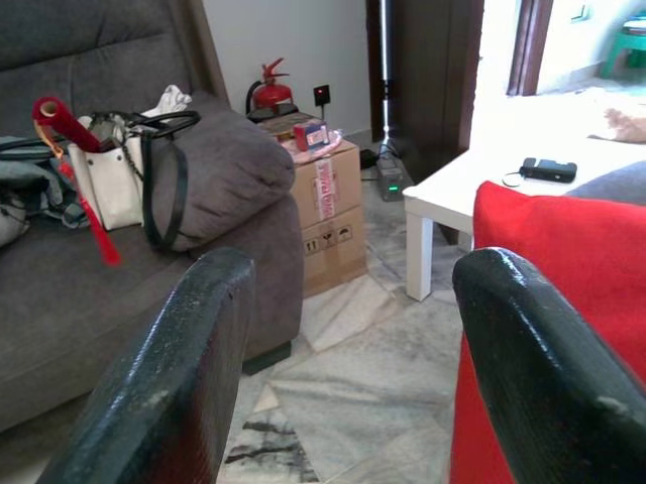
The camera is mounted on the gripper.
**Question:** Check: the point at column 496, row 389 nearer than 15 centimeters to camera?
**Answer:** yes

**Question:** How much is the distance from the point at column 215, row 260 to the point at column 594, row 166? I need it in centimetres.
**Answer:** 111.8 centimeters

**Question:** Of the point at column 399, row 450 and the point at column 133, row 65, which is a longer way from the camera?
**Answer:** the point at column 133, row 65

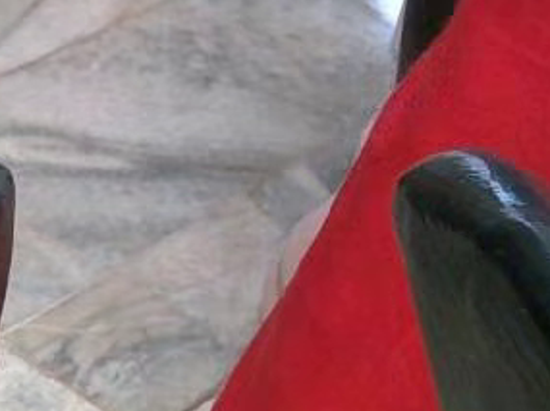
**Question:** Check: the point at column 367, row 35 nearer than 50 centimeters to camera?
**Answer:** no

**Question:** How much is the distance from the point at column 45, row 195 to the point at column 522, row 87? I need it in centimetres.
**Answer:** 53.7 centimeters

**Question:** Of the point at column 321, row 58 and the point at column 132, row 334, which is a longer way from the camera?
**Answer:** the point at column 321, row 58

